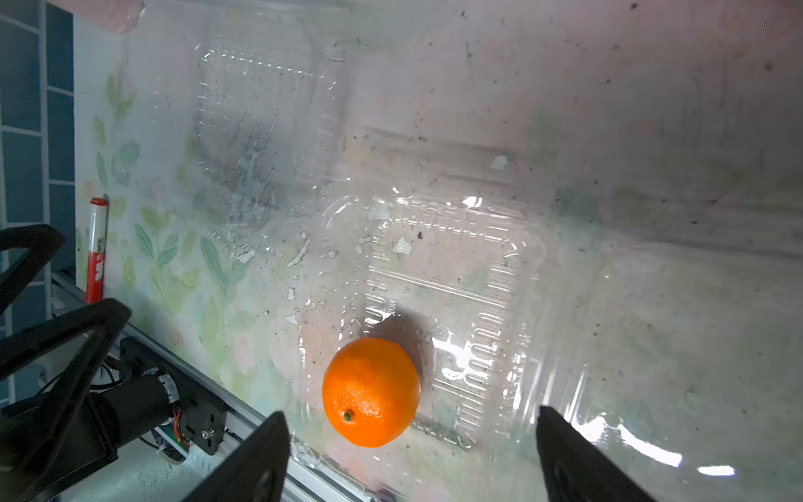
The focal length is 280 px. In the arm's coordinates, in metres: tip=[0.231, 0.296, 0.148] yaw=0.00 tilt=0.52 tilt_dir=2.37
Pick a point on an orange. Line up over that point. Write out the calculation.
Orange: pixel (372, 385)
Going straight down, the gripper lands at: (472, 309)
Gap right in the image ≈ -0.058 m
Gap up in the image ≈ -0.043 m
Image right, in the arm's axes = (cos(yaw), sin(yaw)) = (cos(0.00), sin(0.00)) = (1.000, 0.000)
Image up, in the arm's axes = (-sin(yaw), cos(yaw)) = (0.000, 1.000)
Move = gap right × image right + gap up × image up = -0.058 × (1.000, 0.000) + (-0.043) × (0.000, 1.000) = (-0.058, -0.043) m
New position = tip + move = (0.231, 0.296) + (-0.058, -0.043) = (0.173, 0.253) m
Distance to move = √((-0.058)² + (-0.043)²) = 0.072 m
Lined up already (within 0.02 m)? 0.072 ≥ 0.02, so no
